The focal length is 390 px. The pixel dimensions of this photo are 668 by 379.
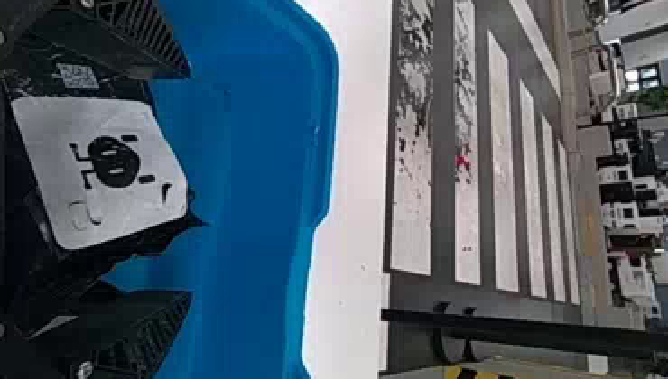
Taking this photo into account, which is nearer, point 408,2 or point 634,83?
point 408,2

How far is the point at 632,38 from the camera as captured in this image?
20.653 ft

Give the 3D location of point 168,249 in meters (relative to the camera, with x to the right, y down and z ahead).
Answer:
(-0.100, 0.037, 0.237)

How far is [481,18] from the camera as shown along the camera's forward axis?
340.3 cm

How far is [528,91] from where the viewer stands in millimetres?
4404

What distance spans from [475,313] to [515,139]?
6.443 ft

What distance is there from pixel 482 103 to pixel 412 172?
1462mm

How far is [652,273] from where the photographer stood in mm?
5839

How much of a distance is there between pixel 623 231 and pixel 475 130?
4874 mm

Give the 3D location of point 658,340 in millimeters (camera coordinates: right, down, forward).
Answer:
(814, 379, 992)

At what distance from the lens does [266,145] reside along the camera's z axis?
0.814 feet

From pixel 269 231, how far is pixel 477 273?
2.685 m

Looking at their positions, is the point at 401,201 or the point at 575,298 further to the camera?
the point at 575,298

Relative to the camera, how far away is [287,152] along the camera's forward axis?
0.239 meters

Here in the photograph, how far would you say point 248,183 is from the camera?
0.247m

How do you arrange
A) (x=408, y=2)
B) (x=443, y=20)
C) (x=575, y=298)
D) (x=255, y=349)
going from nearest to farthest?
(x=255, y=349) < (x=408, y=2) < (x=443, y=20) < (x=575, y=298)

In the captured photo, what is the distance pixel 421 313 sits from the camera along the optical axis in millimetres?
1483

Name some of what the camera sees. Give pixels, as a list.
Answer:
- white-labelled black packet [105,172]
